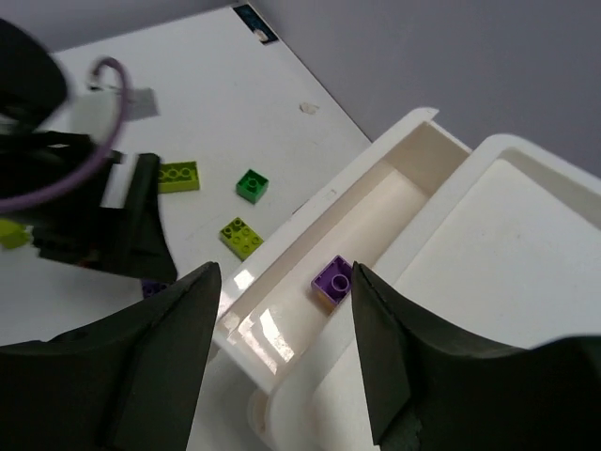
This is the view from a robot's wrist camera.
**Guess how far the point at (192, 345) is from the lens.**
About 4.4in

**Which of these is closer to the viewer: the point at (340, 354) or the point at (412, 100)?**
The point at (340, 354)

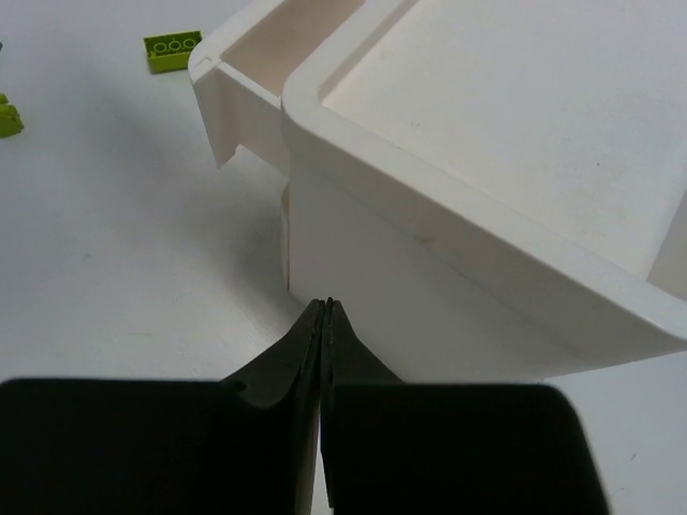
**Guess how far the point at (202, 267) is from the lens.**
About 16.0in

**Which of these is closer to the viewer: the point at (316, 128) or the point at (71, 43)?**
The point at (316, 128)

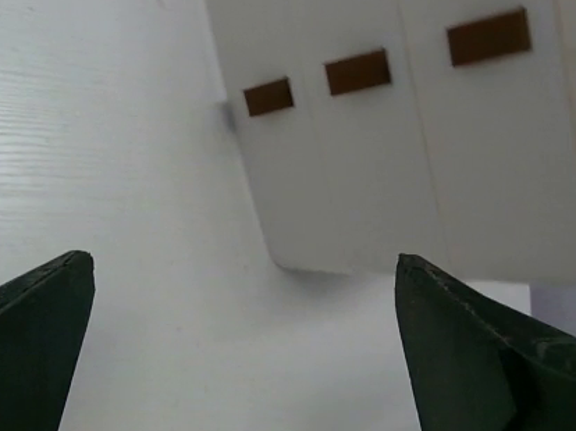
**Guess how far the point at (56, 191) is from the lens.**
About 12.3in

